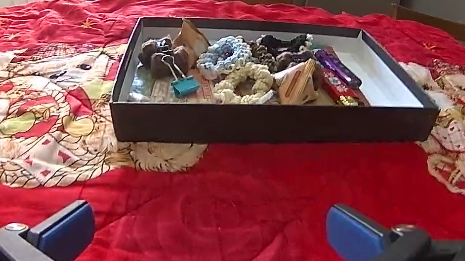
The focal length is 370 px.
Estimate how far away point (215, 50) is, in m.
0.431
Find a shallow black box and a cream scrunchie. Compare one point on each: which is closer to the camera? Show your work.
Shallow black box: at (401, 113), depth ≈ 32.2 cm
Cream scrunchie: at (225, 89), depth ≈ 37.0 cm
Comparison: 32.2 < 37.0
Closer to the camera: shallow black box
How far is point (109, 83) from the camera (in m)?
0.403
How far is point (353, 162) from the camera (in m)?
0.315
